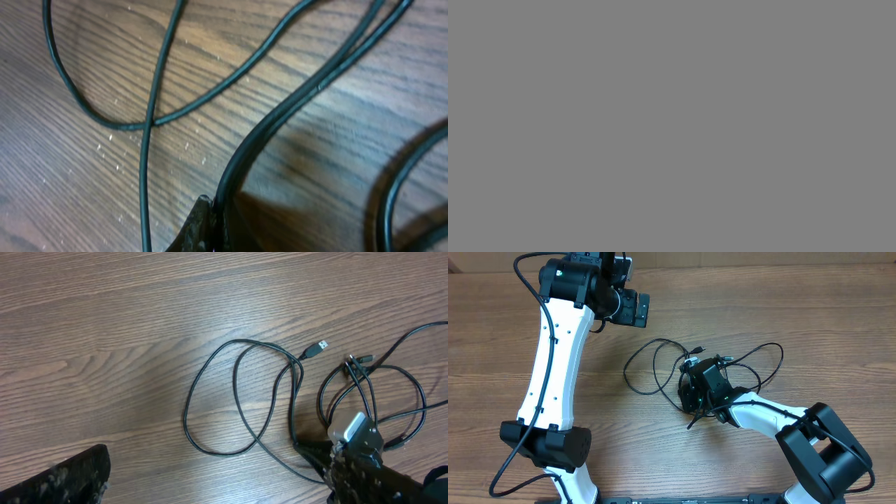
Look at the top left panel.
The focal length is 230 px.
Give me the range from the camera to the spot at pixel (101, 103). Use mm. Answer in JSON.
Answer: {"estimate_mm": 148}
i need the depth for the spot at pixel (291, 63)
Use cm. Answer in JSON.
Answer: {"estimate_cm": 11.2}
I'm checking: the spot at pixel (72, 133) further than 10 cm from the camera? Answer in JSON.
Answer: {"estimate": true}
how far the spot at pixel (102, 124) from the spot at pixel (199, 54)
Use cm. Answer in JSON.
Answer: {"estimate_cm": 7.5}
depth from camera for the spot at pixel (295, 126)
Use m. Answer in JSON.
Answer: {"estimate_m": 0.106}
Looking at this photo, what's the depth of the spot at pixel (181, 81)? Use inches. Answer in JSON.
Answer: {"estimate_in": 5.2}
